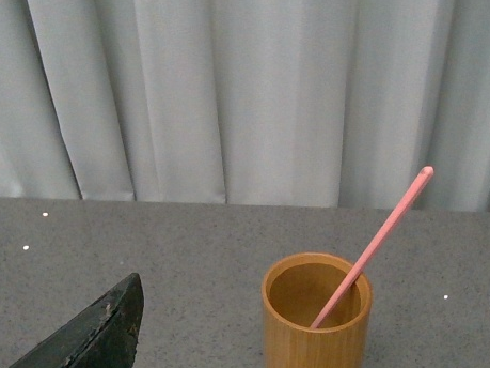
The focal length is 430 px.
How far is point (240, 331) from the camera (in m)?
0.434
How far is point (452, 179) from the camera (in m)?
0.639
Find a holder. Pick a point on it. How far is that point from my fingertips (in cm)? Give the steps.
Where the fingertips would meet: at (307, 284), depth ~ 10.0 cm
Holder: at (316, 346), depth ~ 28.4 cm
Forward = object depth - fingertip depth = 28.4 - 10.0 = 18.4 cm
Right of the fingertips ~ 2.1 cm
Down from the fingertips ~ 8.2 cm
Total distance = sqrt(forward**2 + right**2 + down**2) = sqrt(18.4**2 + 2.1**2 + 8.2**2) = 20.3 cm
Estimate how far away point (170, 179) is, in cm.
61.6
